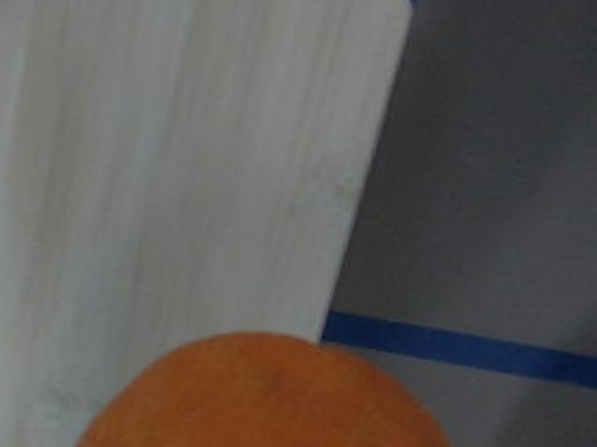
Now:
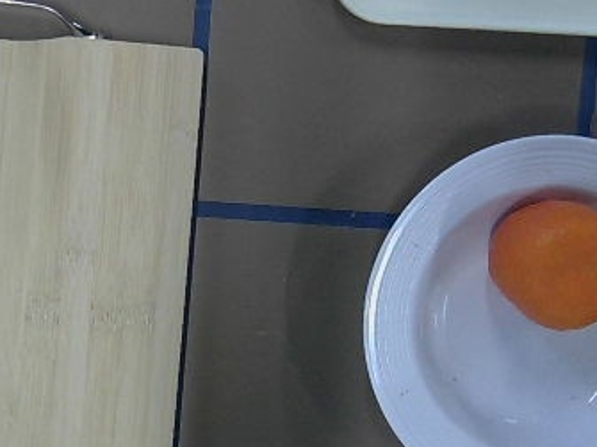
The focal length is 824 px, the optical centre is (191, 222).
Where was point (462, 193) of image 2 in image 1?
out of view
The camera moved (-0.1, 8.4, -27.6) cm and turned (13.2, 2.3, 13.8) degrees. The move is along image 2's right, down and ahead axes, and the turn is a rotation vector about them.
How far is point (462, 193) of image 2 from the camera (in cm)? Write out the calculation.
In image 1: out of view, so can't triangulate
Estimated depth: about 48.0 cm
